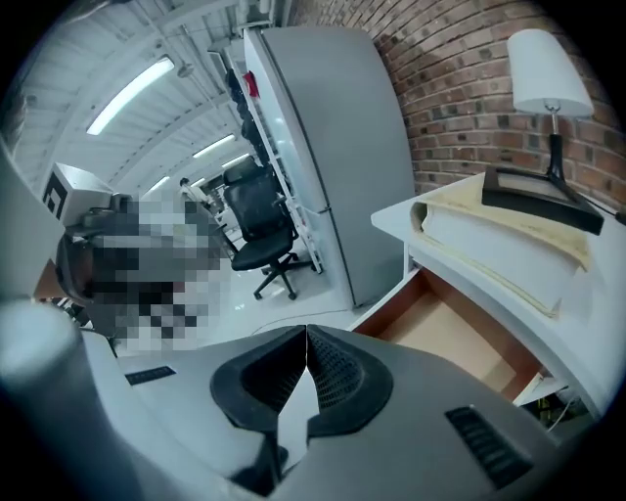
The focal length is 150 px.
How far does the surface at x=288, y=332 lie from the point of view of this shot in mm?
Around 101 mm
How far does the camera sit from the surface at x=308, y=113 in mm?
Around 415 mm
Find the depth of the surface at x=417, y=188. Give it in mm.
Around 692 mm
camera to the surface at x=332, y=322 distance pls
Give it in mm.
Around 912 mm
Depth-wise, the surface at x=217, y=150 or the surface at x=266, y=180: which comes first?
The surface at x=266, y=180
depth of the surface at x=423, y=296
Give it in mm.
Around 306 mm
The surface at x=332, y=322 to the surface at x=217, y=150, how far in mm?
Around 5211 mm
